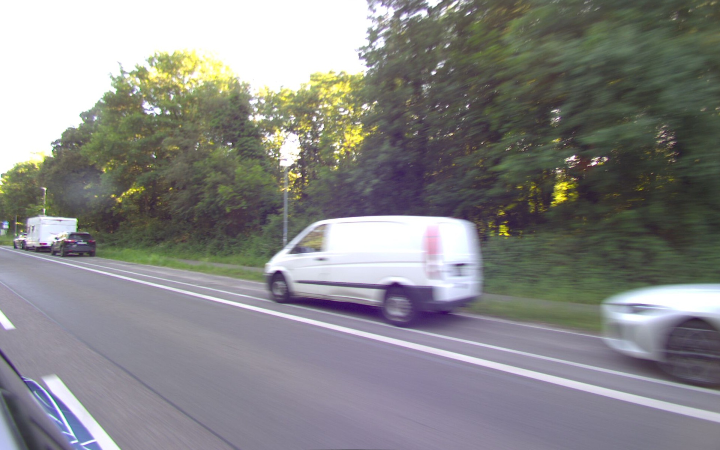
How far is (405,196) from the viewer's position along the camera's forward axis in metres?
18.2

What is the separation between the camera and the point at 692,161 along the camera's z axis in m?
10.4

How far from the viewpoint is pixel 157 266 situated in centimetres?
1861

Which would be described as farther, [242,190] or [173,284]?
[242,190]

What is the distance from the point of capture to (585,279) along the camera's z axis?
10770 millimetres

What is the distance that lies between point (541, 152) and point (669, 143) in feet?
9.90

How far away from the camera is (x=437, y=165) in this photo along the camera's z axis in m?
16.1

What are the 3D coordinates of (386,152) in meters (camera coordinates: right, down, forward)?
(1.29, -2.83, 15.29)

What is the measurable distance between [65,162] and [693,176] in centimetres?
4473

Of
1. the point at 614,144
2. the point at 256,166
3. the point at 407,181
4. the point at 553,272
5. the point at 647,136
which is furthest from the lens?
the point at 256,166

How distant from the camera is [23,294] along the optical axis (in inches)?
355

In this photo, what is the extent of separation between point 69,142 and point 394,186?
36.6 meters

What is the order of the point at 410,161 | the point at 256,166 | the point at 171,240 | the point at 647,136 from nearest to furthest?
1. the point at 647,136
2. the point at 410,161
3. the point at 256,166
4. the point at 171,240

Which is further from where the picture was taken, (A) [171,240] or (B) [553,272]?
(A) [171,240]

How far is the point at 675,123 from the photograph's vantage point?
9.47 m

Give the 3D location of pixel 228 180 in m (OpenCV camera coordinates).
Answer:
(-7.74, -2.60, 22.94)

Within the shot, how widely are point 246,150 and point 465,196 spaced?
666 inches

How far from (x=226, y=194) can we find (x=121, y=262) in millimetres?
7375

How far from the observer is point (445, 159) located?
19.6 meters

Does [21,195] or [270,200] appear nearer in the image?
[270,200]

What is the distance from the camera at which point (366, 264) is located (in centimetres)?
667

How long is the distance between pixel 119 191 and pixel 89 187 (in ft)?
36.7

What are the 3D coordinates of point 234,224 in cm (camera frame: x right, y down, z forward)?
(-726, 7, 2277)
